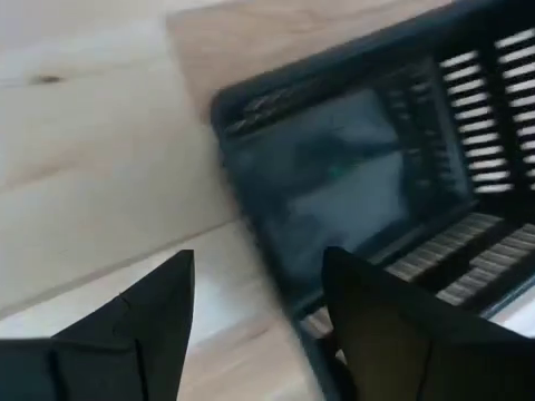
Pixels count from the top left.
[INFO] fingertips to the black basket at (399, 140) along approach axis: 4 in.
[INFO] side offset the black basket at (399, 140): 3 in to the right.
